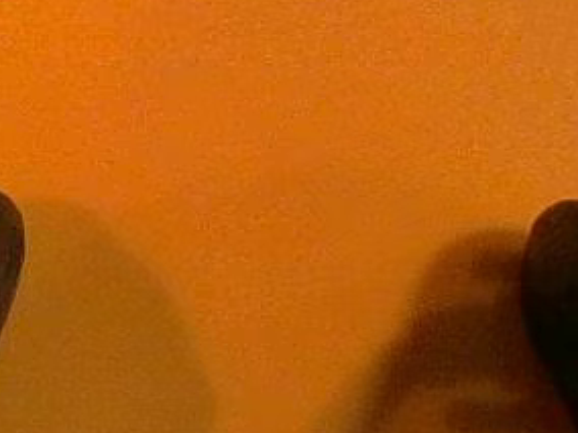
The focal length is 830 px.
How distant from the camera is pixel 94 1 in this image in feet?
0.382

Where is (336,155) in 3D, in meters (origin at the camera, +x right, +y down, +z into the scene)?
(0.006, -0.008, 0.111)

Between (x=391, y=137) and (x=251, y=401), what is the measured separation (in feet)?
0.130

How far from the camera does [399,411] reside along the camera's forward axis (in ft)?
0.332

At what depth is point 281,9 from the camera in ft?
0.385

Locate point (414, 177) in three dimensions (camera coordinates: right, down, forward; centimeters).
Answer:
(1.6, -0.5, 11.1)

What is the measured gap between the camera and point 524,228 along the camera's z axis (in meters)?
0.111

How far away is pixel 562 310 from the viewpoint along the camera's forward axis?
9.7 centimetres

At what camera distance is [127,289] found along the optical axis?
0.104m

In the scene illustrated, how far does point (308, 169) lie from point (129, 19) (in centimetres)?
3.4

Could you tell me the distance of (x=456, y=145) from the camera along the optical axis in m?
0.113

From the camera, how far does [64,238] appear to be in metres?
0.105

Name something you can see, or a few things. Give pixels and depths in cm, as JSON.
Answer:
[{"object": "plate", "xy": [318, 3], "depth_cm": 11.8}]
